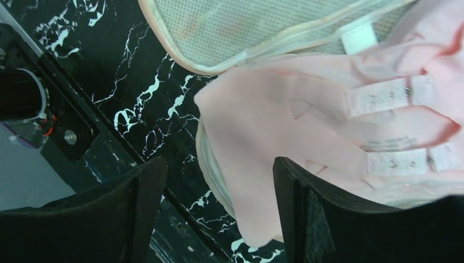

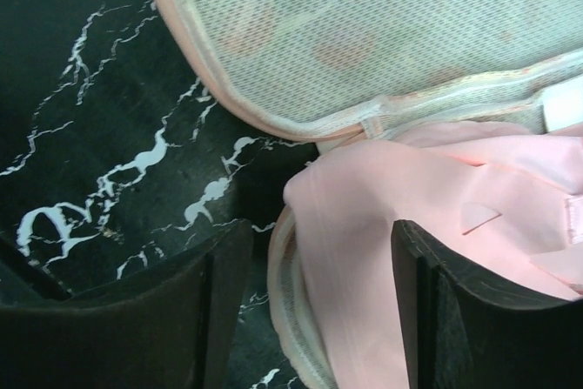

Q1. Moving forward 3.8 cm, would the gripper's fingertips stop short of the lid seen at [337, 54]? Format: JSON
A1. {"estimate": true}

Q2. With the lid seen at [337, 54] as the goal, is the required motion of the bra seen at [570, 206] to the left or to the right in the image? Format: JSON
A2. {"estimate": "left"}

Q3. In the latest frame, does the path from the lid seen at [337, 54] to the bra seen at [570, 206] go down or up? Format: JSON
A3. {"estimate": "down"}

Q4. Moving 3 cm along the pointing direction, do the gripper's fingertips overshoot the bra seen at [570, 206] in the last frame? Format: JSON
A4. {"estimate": true}

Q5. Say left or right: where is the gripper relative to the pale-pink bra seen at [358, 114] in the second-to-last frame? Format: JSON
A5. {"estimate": "left"}

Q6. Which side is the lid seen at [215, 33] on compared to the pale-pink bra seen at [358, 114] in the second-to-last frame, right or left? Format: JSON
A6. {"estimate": "left"}

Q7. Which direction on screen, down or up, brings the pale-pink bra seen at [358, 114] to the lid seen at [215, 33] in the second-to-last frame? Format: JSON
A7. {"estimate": "up"}

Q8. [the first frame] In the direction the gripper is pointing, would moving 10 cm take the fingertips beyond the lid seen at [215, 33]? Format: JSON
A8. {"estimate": false}

